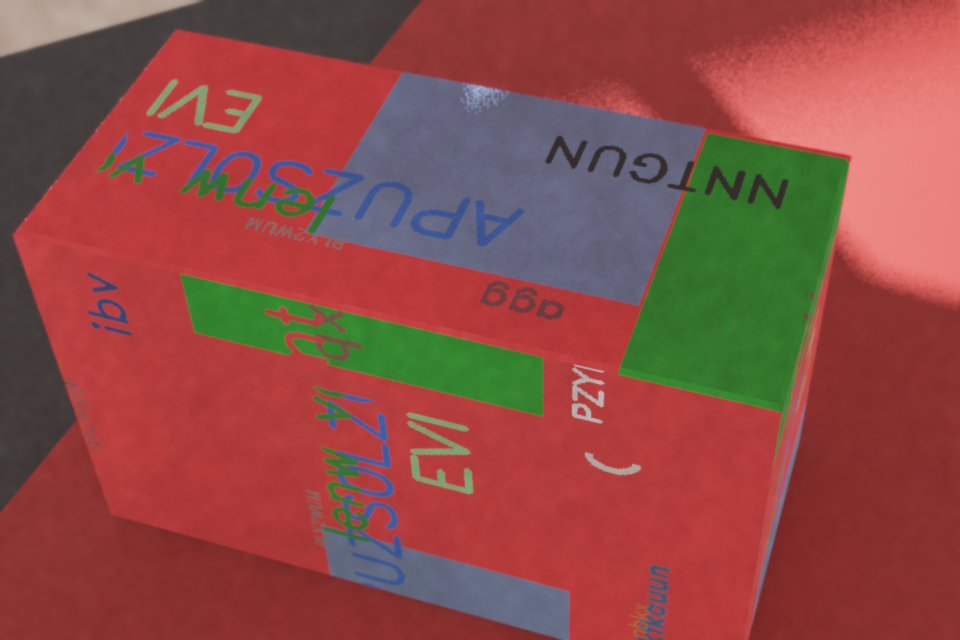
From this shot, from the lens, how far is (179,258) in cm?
24.6

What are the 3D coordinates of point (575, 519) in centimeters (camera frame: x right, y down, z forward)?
(1.6, 3.3, 25.6)

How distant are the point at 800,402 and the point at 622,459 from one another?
52 millimetres

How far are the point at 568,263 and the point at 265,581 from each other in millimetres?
98

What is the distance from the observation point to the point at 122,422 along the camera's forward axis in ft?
0.925

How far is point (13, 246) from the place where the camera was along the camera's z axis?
38.5 centimetres

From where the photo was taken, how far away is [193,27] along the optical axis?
1.468 ft

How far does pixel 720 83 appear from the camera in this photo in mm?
398

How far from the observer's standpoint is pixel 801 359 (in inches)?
9.58

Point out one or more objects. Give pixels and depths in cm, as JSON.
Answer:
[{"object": "box", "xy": [442, 334], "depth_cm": 23.3}]

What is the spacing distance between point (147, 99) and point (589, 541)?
4.37 inches

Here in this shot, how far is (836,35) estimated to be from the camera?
16.18 inches

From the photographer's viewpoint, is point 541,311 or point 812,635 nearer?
point 541,311

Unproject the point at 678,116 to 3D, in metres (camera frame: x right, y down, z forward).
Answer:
(0.051, -0.052, 0.390)

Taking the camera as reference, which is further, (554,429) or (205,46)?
(205,46)

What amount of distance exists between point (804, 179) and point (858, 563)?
8.4 centimetres

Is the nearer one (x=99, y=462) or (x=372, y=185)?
(x=372, y=185)

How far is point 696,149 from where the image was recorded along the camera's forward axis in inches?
10.23
